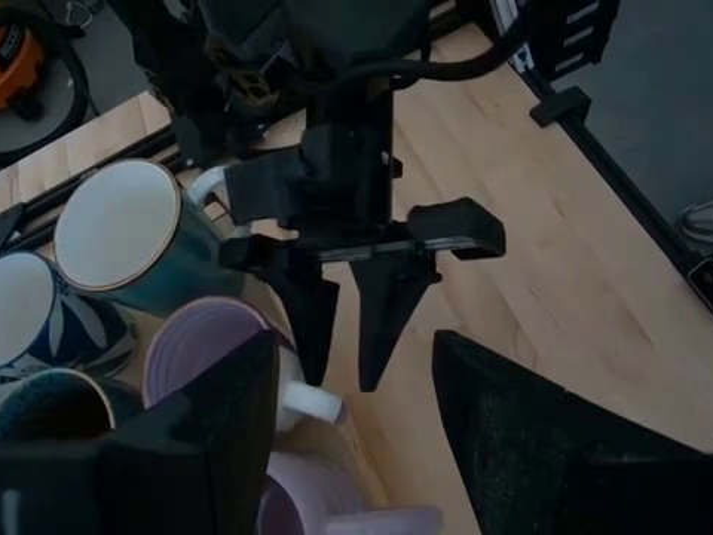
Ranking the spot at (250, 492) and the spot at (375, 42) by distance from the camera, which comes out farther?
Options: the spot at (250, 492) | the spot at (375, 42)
the spot at (375, 42)
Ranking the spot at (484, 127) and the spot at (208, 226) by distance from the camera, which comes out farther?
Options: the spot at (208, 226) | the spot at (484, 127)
the spot at (484, 127)
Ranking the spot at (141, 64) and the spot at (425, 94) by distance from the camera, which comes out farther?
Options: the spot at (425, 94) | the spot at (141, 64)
the spot at (425, 94)
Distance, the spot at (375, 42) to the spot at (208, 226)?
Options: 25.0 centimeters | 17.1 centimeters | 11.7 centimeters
17.1 centimeters
